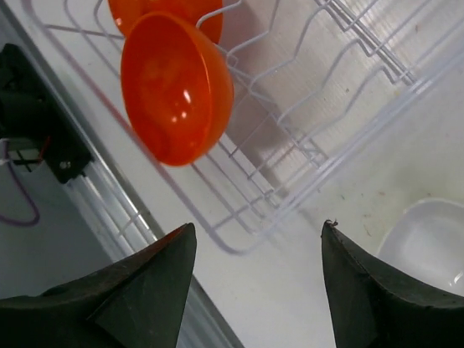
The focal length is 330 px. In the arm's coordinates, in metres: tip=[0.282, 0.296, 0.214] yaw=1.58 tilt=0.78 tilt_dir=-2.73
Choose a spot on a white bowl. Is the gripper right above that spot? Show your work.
White bowl: pixel (443, 243)
Going straight down, the gripper lands at: (337, 177)
Offset right in the picture: about 0.099 m
Offset up in the picture: about -0.055 m
Picture right, in the arm's axes = (cos(yaw), sin(yaw)) = (cos(1.58), sin(1.58)) = (-0.009, 1.000)
Picture up, in the arm's axes = (-sin(yaw), cos(yaw)) = (-1.000, -0.009)
Move = offset right * picture right + offset up * picture up = 0.099 * (-0.009, 1.000) + (-0.055) * (-1.000, -0.009) = (0.054, 0.099) m
New position = tip + move = (0.282, 0.296) + (0.054, 0.099) = (0.336, 0.395) m
Distance to move = sqrt(0.054^2 + 0.099^2) = 0.113 m
Lined up (within 0.02 m)? 0.113 >= 0.02, so no
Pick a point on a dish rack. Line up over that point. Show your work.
Dish rack: pixel (326, 65)
Going straight down, the gripper lands at: (337, 177)
Offset right in the picture: about -0.014 m
Offset up in the picture: about 0.108 m
Picture right, in the arm's axes = (cos(yaw), sin(yaw)) = (cos(1.58), sin(1.58)) = (-0.009, 1.000)
Picture up, in the arm's axes = (-sin(yaw), cos(yaw)) = (-1.000, -0.009)
Move = offset right * picture right + offset up * picture up = -0.014 * (-0.009, 1.000) + 0.108 * (-1.000, -0.009) = (-0.108, -0.015) m
New position = tip + move = (0.282, 0.296) + (-0.108, -0.015) = (0.174, 0.281) m
Distance to move = sqrt((-0.108)^2 + (-0.015)^2) = 0.109 m
Lined up before moving (within 0.02 m)? 0.109 >= 0.02, so no
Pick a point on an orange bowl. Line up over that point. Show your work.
Orange bowl: pixel (175, 76)
Going straight down, the gripper lands at: (337, 177)
Offset right in the picture: about -0.117 m
Offset up in the picture: about 0.091 m
Picture right, in the arm's axes = (cos(yaw), sin(yaw)) = (cos(1.58), sin(1.58)) = (-0.009, 1.000)
Picture up, in the arm's axes = (-sin(yaw), cos(yaw)) = (-1.000, -0.009)
Move = offset right * picture right + offset up * picture up = -0.117 * (-0.009, 1.000) + 0.091 * (-1.000, -0.009) = (-0.090, -0.118) m
New position = tip + move = (0.282, 0.296) + (-0.090, -0.118) = (0.192, 0.178) m
Distance to move = sqrt((-0.090)^2 + (-0.118)^2) = 0.148 m
Lined up before moving (within 0.02 m)? 0.148 >= 0.02, so no
